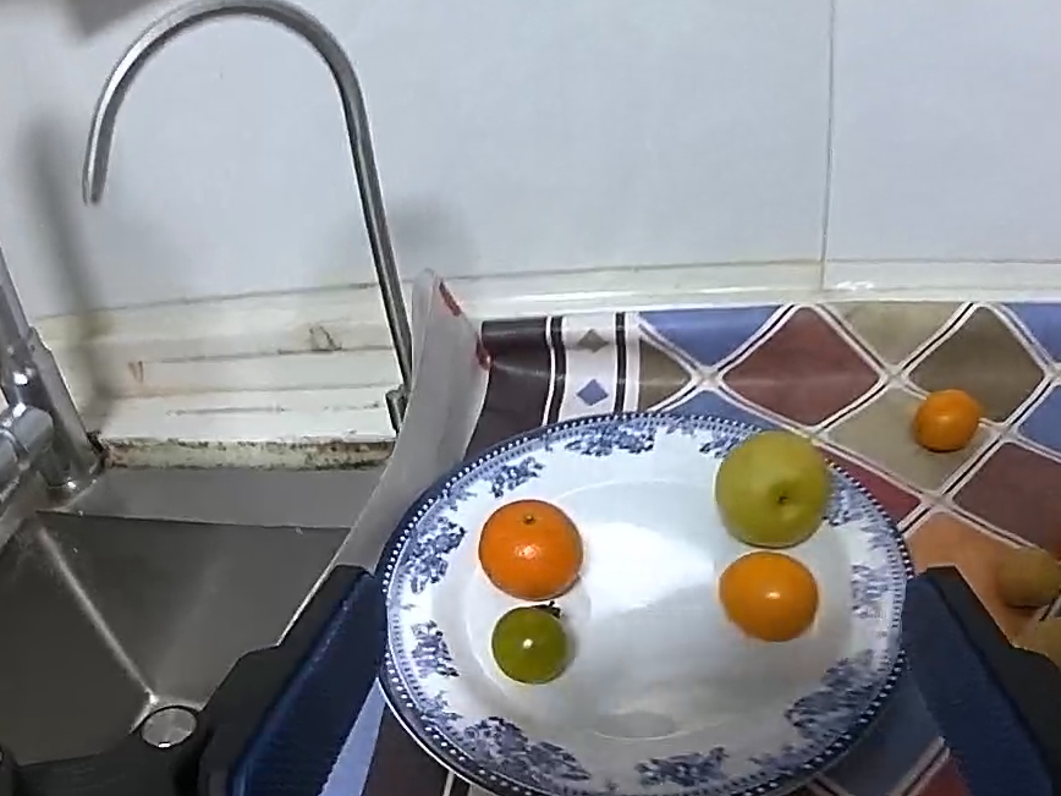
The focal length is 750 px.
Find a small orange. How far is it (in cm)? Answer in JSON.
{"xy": [527, 549], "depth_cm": 28.3}
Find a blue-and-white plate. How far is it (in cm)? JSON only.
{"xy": [669, 720], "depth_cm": 24.3}
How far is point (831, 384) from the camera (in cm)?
42.0
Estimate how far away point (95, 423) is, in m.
0.427
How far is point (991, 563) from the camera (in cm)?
29.8
